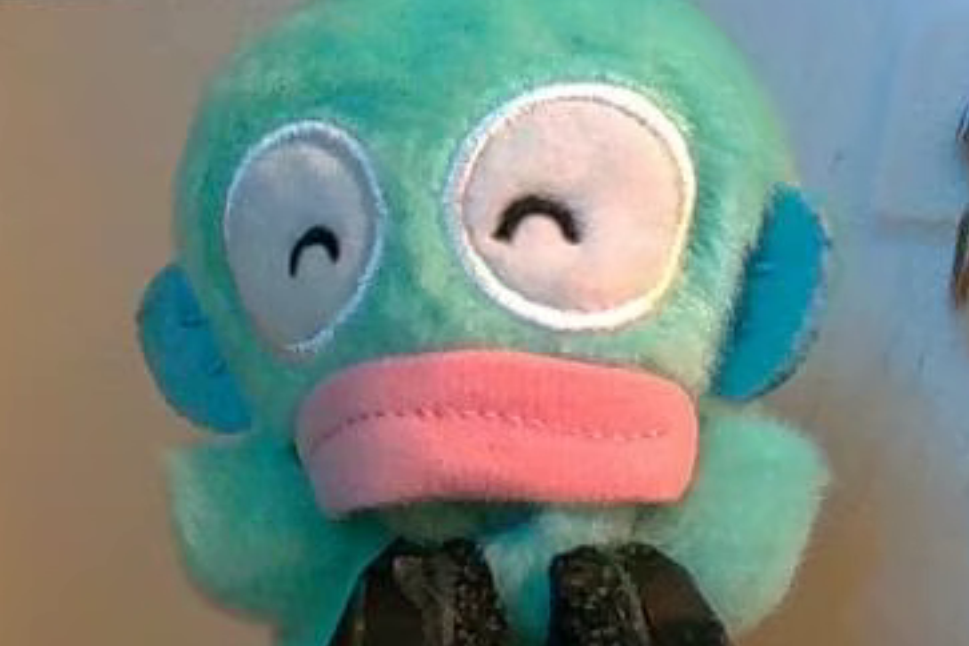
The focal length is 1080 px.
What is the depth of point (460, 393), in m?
0.095
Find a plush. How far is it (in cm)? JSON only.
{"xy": [497, 270], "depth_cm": 9.9}
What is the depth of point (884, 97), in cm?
18.2
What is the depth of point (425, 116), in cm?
10.1
